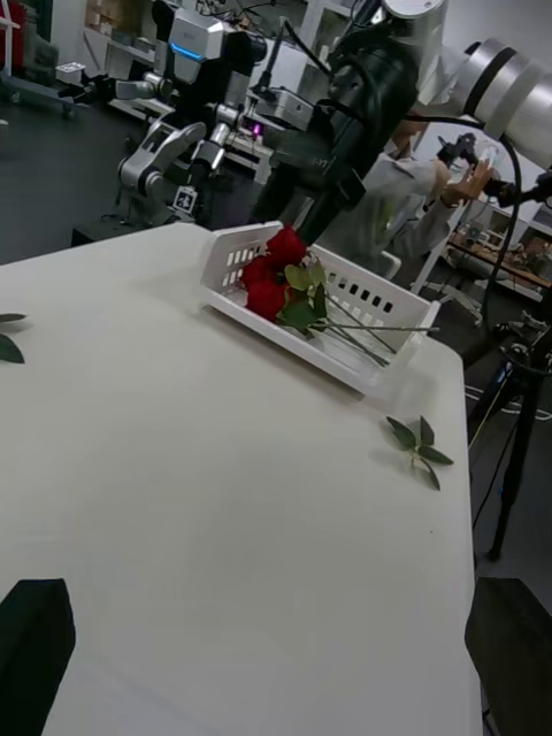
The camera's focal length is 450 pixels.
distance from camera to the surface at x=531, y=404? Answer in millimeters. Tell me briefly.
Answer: In camera coordinates, the surface at x=531, y=404 has a depth of 1240 millimeters.
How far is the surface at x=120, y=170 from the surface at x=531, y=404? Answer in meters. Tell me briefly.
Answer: The surface at x=120, y=170 and the surface at x=531, y=404 are 1.883 meters apart.
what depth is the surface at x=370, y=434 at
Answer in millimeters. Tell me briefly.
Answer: The camera is separated from the surface at x=370, y=434 by 624 millimeters.
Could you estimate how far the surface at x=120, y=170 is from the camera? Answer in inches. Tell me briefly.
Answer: The estimated depth of the surface at x=120, y=170 from the camera is 79.3 inches.
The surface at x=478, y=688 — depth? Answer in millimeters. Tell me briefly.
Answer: The surface at x=478, y=688 is at a depth of 372 millimeters.
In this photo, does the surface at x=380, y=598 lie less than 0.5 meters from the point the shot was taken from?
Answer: yep
